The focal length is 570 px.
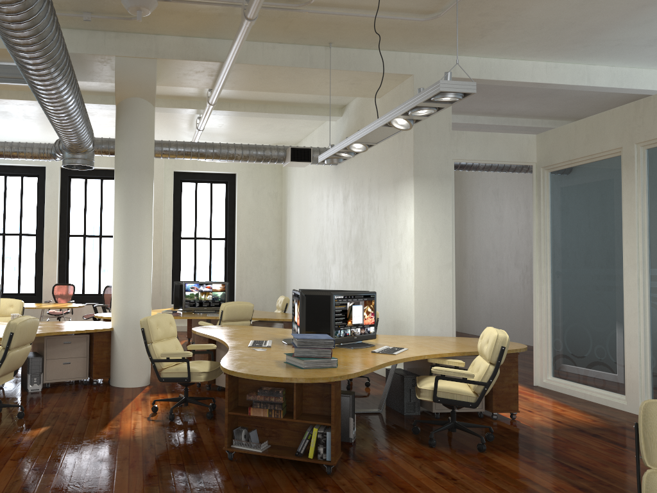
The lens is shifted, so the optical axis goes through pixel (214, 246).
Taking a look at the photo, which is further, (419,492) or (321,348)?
(321,348)

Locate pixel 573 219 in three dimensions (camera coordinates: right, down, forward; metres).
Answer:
(4.54, -0.34, 7.21)

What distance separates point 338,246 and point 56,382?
215 inches

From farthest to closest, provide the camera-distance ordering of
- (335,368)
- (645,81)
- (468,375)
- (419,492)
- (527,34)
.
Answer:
(645,81) → (527,34) → (468,375) → (335,368) → (419,492)

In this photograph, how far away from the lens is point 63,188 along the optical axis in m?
13.9

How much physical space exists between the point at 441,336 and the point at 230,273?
734cm

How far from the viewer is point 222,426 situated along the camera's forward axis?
215 inches

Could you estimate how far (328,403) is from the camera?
4431 millimetres

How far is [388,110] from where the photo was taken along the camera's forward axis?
833cm

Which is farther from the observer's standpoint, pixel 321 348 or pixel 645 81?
pixel 645 81

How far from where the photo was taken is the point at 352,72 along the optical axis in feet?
24.8

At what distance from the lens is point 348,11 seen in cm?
644

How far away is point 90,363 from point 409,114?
489 cm

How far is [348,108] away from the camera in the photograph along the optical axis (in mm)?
9951

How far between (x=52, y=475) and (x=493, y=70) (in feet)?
24.2

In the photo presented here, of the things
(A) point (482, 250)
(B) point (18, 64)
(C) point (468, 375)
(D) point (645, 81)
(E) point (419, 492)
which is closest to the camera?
(E) point (419, 492)

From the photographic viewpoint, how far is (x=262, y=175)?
1435 centimetres

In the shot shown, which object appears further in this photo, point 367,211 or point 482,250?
point 482,250

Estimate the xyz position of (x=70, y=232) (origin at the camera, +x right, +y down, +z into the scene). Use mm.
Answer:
(-5069, -486, 20035)

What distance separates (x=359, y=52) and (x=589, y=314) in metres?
4.33

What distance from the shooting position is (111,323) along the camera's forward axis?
24.2ft

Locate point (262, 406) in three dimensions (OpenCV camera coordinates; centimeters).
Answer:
(36, 122, 436)

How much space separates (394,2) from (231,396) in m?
4.58
